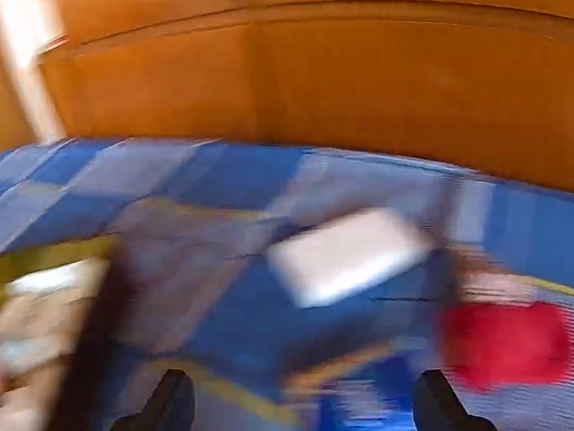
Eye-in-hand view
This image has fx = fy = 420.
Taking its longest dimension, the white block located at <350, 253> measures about 10.9 cm.
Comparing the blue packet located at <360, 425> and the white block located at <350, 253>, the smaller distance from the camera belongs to the blue packet.
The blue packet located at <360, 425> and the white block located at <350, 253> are 13.6 cm apart.
